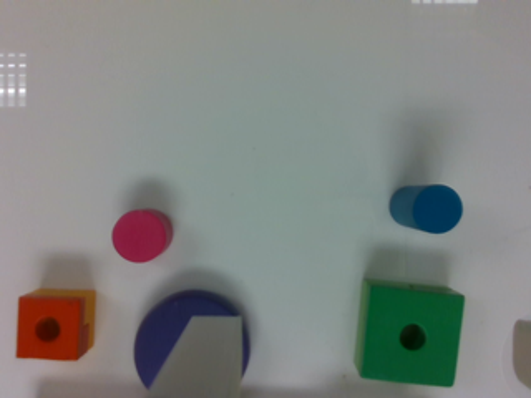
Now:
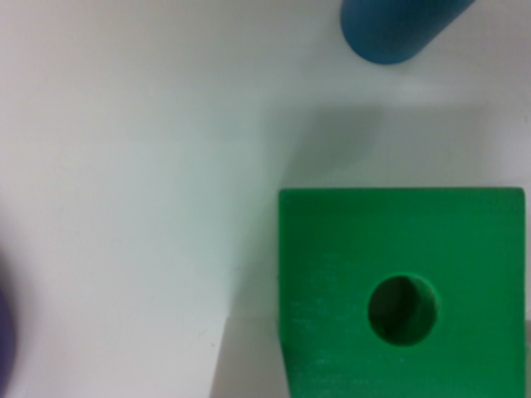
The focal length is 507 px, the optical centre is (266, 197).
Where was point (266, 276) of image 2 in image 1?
[357, 318]
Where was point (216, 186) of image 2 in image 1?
[335, 278]
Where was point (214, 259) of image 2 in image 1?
[334, 310]
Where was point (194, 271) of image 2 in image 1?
[326, 315]
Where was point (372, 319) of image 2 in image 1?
on the gripper
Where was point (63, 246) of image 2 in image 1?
[270, 303]
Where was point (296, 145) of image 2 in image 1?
[370, 261]
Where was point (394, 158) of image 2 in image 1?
[413, 267]
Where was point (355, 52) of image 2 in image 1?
[396, 222]
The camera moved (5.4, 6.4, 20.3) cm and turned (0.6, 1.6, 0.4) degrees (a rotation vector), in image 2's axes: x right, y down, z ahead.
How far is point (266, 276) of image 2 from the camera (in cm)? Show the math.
Same point in image 1: (357, 318)
Lens distortion: small
With the camera's turn undone = (357, 318) rotated by (-0.6, -1.6, -0.4) degrees = (344, 322)
Shift in x = 344 - 266 = 78 px
Pixels from centre = 344 - 266 = 78 px
Depth = (focal length × move right - pixels from centre × move ahead) / shift = (507 × 5.4 - 78 × 20.3) / 78 = (2737.8 - 1583.4) / 78 = 1154.4 / 78 = 14.8 cm
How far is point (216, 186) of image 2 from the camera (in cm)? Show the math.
Same point in image 1: (335, 278)
Lens distortion: small
With the camera's turn undone = (335, 278) rotated by (-0.6, -1.6, -0.4) degrees = (321, 283)
Shift in x = 321 - 216 = 105 px
Pixels from centre = 321 - 266 = 55 px
Depth = (focal length × move right - pixels from centre × move ahead) / shift = (507 × 5.4 - 55 × 20.3) / 105 = (2737.8 - 1116.5) / 105 = 1621.3 / 105 = 15.4 cm
